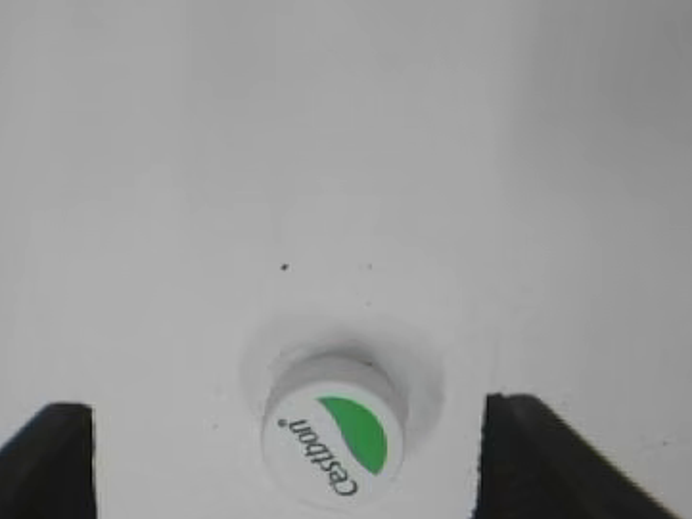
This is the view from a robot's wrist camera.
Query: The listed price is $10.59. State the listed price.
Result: $10.59
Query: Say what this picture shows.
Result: A white bottle cap with a green leaf-like shape and the word "cestbon" sits between two dark gripper fingers against a plain pale surface.
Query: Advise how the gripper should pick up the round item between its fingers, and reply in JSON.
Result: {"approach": "come straight down from above with the item centred between the fingers", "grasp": "close both fingers on opposite sides of the round rim", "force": "gentle", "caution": "avoid pressing hard into the surface around it"}
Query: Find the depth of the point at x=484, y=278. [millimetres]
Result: The point at x=484, y=278 sits about 202 mm away.
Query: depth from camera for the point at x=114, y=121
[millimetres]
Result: That's 195 mm.
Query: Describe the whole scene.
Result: A plain, pale grey-white surface with a few small dark specks fills most of the view. Near the bottom is a round white cap printed with a green shape and dark lettering. The dark, blurry fingers of a gripper show at the lower left and lower right.
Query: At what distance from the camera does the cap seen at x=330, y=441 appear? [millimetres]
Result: I'd say 202 mm.
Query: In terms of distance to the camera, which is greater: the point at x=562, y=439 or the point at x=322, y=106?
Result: The more distant is the point at x=322, y=106.
